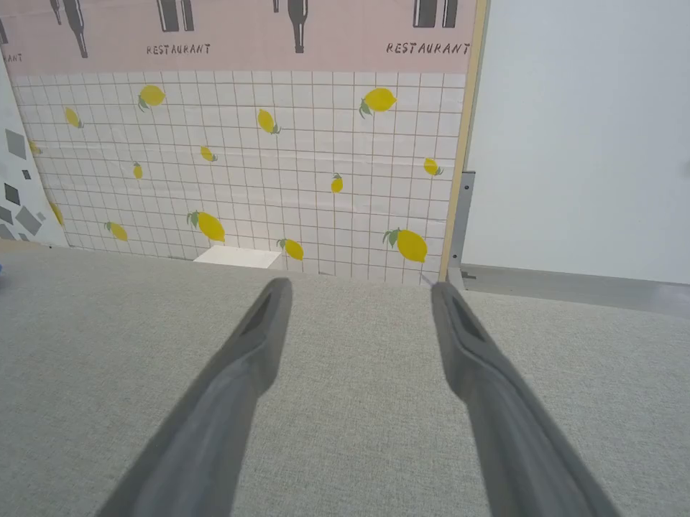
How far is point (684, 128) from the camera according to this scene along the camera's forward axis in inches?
31.82

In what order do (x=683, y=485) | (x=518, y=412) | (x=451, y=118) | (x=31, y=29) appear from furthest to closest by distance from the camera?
(x=31, y=29)
(x=451, y=118)
(x=683, y=485)
(x=518, y=412)

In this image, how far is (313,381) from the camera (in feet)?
0.957

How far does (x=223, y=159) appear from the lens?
947mm

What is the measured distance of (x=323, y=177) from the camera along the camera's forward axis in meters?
0.909

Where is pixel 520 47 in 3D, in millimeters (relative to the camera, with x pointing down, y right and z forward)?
(-496, 412, 812)

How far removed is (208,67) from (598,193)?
1041 millimetres

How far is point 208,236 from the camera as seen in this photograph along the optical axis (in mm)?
1071

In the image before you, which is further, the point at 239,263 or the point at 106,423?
the point at 239,263

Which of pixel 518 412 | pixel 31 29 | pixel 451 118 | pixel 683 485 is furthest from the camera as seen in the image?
pixel 31 29

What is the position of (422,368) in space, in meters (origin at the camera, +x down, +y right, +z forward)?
(0.095, 0.068, 0.306)

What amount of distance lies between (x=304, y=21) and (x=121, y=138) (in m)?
0.607

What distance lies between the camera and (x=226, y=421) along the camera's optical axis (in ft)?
0.222

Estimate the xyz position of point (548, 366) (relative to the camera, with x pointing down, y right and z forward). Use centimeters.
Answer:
(9.6, 18.0, 31.1)

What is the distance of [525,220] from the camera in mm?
989

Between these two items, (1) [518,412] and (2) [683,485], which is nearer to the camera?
(1) [518,412]

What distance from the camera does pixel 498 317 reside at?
0.380m

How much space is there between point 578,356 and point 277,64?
82.3 cm

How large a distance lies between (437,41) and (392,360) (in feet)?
2.307

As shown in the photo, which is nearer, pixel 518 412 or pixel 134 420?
pixel 518 412

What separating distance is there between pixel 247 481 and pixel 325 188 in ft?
2.526

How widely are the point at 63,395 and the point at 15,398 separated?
0.038m

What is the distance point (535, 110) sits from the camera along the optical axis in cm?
86.4
